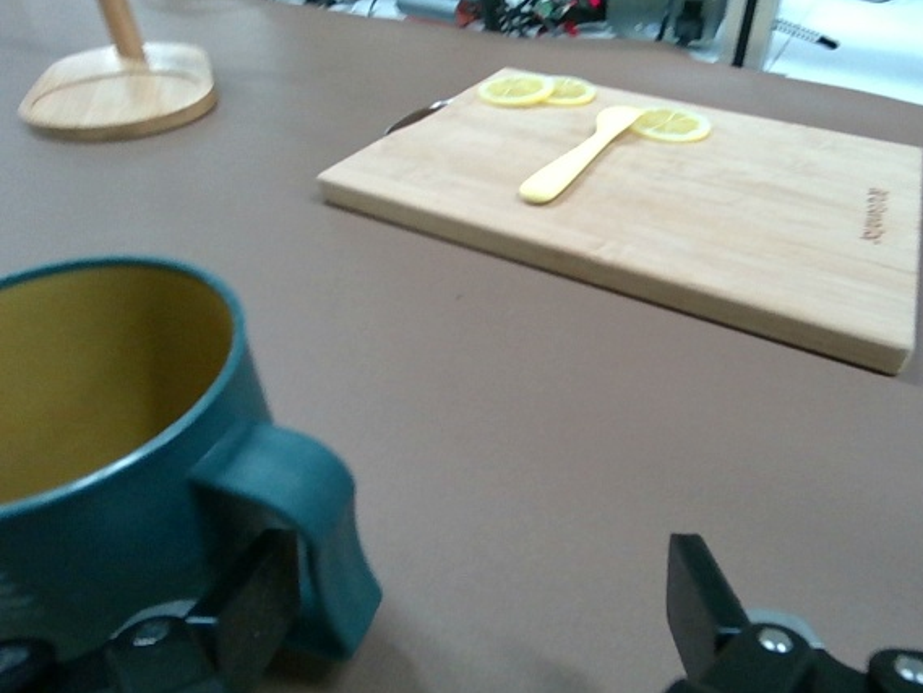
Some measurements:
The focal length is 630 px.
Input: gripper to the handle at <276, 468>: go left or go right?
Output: Left.
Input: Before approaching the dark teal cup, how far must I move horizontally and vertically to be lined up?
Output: Left by 6.0 cm, up by 4.2 cm.
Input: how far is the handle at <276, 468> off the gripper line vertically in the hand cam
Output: Up by 3.7 cm.
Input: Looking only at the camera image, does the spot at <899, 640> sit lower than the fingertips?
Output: Yes.
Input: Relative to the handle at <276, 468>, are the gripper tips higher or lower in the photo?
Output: Lower.
